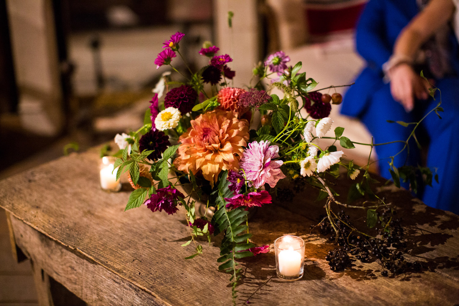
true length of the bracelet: 76 millimetres
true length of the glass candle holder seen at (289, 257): 61 millimetres
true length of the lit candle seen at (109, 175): 64 millimetres
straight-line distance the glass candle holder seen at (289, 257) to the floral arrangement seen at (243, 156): 150 millimetres
